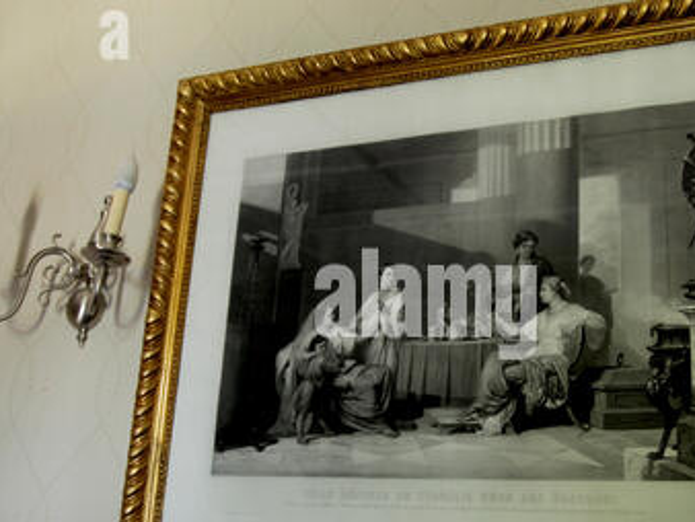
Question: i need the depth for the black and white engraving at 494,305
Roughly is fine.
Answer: 5 feet

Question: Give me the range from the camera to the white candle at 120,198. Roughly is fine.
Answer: 5 feet

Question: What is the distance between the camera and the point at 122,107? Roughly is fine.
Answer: 6 feet

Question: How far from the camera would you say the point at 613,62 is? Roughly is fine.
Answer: 5 feet

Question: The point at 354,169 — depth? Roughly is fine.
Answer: 5 feet

